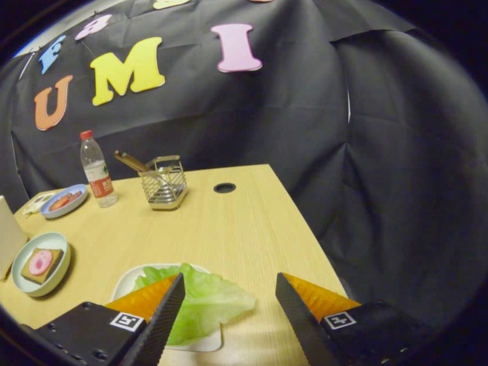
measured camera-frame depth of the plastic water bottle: 0.367 metres
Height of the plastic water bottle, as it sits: 0.228 metres
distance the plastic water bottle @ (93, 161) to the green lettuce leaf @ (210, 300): 0.448 metres
